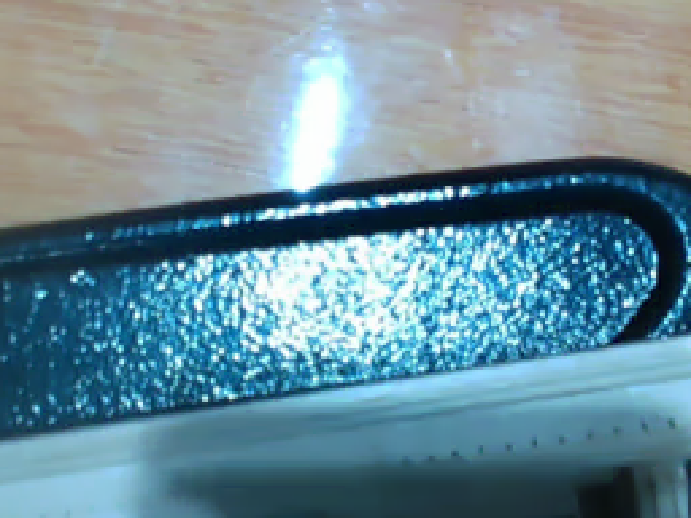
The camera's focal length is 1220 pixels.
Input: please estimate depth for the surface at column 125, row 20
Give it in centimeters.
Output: 24.6 centimeters.
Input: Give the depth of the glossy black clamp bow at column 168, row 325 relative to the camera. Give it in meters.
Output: 0.230 meters.
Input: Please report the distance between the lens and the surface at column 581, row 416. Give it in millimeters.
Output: 217 millimeters.
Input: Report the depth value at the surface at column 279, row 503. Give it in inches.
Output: 8.5 inches.
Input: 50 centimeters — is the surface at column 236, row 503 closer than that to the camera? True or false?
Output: True.
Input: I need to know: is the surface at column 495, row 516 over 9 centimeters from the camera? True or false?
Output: True.
